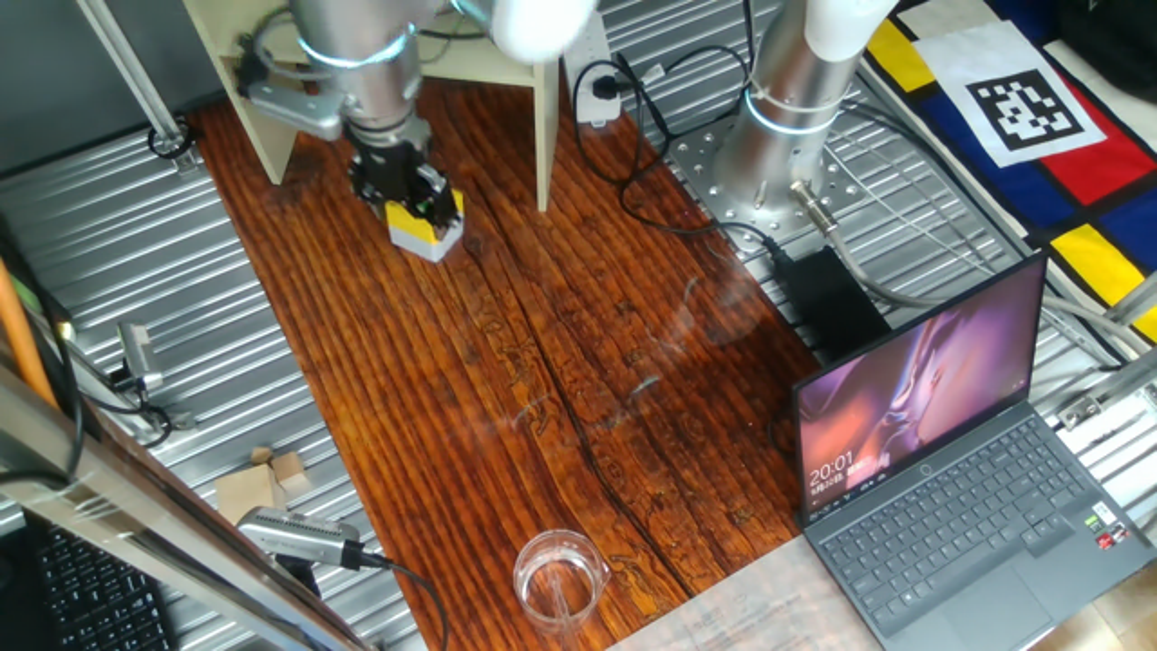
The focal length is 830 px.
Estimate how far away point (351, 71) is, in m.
0.729
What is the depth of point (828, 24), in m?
0.912
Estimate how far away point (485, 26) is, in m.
0.676
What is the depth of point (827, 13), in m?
0.895
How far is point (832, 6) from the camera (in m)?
0.886
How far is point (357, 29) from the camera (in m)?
0.688
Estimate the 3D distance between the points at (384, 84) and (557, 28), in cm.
17.7
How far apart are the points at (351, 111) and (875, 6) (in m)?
0.570
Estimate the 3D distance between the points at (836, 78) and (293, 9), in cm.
63.1
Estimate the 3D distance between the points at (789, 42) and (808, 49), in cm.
2.7
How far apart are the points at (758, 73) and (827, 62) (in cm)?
10.0
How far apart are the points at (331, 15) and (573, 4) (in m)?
0.196
